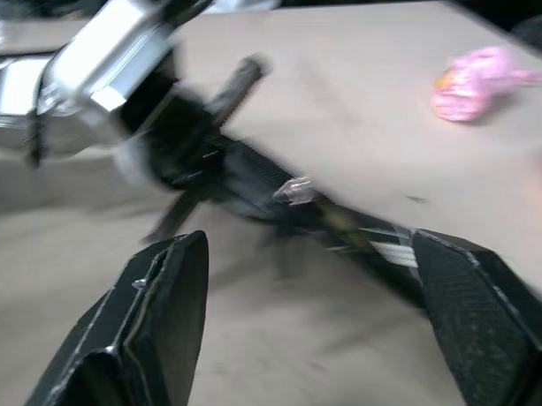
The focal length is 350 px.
Operator: how much deeper in the frame is point (499, 118) than point (364, 153)
Give it in metres.
Robot: About 0.054 meters
Operator: how much deeper in the frame is point (169, 183) than point (454, 357)
Give it in metres.
Robot: About 0.118 meters
Operator: Which of these is closer to the viewer: point (462, 290) or point (126, 105)?
Robot: Point (462, 290)
